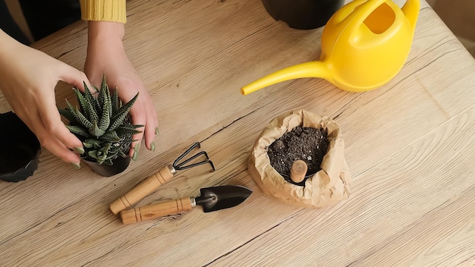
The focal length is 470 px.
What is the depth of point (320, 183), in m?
0.777
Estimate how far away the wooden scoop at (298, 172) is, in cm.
70.9
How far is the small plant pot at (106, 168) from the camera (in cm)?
81.0
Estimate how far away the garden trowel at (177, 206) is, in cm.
81.0
